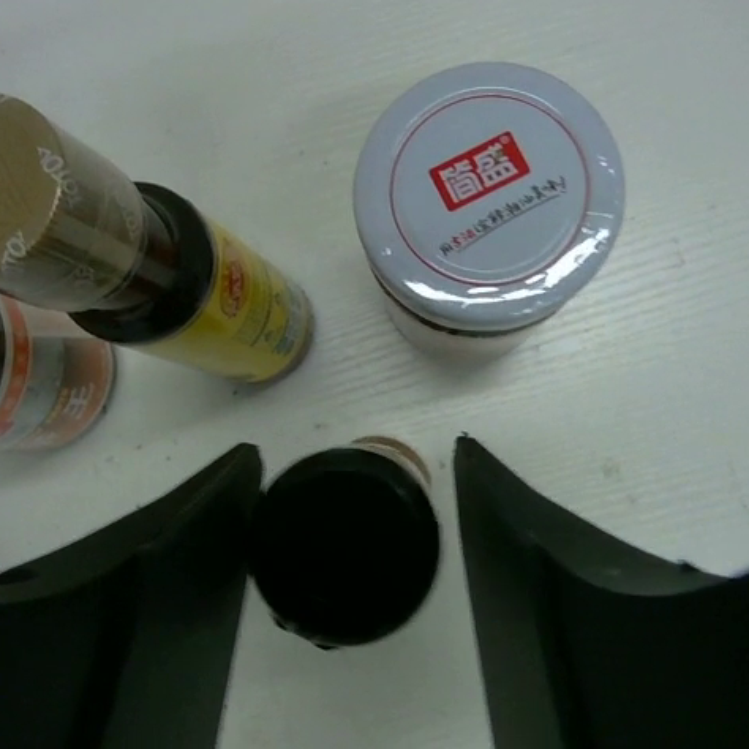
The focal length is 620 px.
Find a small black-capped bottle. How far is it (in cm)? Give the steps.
Location: (345, 547)
Edges: (327, 451), (361, 644)
Apparent size = √((361 - 327)² + (644 - 451)²) = 196 px
True size ≈ 4.0 cm
Distance from the camera = focal length × true size / apparent size = 620 × 4.0 / 196 = 12.7 cm
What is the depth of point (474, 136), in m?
0.140
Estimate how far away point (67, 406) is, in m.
0.214
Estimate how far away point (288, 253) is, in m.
0.240
